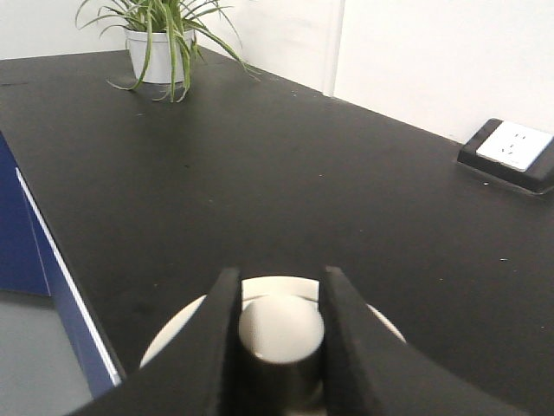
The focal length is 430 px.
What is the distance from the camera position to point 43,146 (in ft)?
2.53

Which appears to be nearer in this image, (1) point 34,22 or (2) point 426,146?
(2) point 426,146

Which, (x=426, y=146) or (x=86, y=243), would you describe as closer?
(x=86, y=243)

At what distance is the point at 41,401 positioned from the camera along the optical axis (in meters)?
1.11

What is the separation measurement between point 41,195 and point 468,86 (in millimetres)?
769

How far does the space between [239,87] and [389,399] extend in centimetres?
115.7

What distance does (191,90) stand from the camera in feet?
3.65

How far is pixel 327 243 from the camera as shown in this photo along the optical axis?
547 mm

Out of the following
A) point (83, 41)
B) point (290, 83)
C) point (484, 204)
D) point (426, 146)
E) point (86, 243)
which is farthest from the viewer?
point (83, 41)

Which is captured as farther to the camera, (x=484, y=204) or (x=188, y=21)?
(x=188, y=21)

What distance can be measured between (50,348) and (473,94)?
4.247 feet

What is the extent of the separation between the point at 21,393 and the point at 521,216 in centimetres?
124.0

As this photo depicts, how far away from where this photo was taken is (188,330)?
8.7cm

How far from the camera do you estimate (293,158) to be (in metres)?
0.78

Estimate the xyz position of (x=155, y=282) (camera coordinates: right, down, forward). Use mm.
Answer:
(-132, 96, 472)

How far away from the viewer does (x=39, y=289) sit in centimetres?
141.2

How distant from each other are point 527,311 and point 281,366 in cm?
45.7

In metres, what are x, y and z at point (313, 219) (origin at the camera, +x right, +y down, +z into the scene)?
(0.053, 0.035, 0.597)

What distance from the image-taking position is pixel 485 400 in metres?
0.07

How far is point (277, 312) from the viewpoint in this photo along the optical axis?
4.17 inches

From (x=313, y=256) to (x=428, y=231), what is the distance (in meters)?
0.17

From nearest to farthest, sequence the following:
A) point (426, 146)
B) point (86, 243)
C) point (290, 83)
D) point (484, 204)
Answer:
point (86, 243), point (484, 204), point (426, 146), point (290, 83)

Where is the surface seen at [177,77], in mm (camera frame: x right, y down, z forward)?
(-261, -309, 1134)
